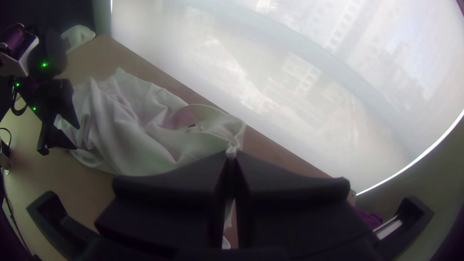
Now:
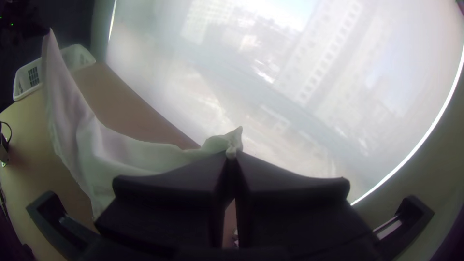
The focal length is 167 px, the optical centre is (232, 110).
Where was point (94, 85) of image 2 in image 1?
[94, 59]
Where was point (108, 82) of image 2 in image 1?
[109, 52]
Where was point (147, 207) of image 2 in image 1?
on the gripper
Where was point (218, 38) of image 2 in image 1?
out of view
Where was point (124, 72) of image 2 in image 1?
[132, 41]
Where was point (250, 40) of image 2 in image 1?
out of view
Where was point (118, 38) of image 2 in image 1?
[120, 8]
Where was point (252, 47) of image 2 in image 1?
out of view
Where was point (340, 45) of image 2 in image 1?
out of view
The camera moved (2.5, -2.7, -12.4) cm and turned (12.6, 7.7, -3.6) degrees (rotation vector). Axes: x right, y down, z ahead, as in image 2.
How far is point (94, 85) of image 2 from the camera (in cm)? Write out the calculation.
Same point in image 1: (94, 59)
Lens distortion: too large to triangulate
Depth by eye ≈ 52.9 cm
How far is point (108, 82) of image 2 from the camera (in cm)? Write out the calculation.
Same point in image 1: (109, 52)
Lens distortion: too large to triangulate
Depth by eye ≈ 57.7 cm
